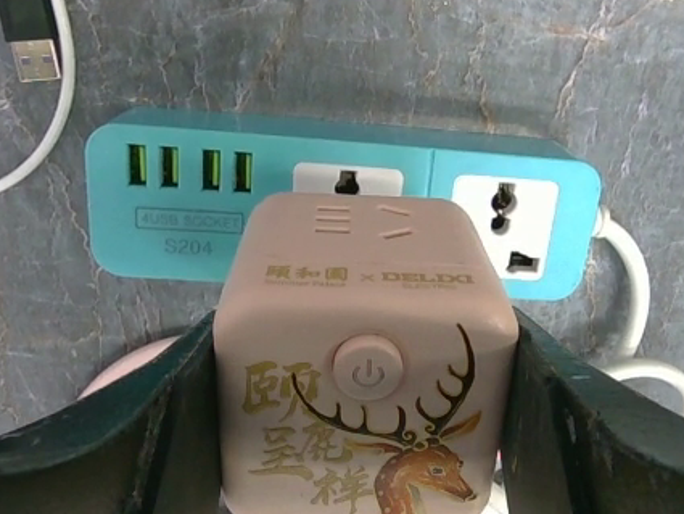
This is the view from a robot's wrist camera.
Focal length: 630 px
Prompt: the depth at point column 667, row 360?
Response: Roughly 25.4 centimetres.

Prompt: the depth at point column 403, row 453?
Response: Roughly 12.0 centimetres.

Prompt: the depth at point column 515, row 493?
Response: Roughly 10.6 centimetres.

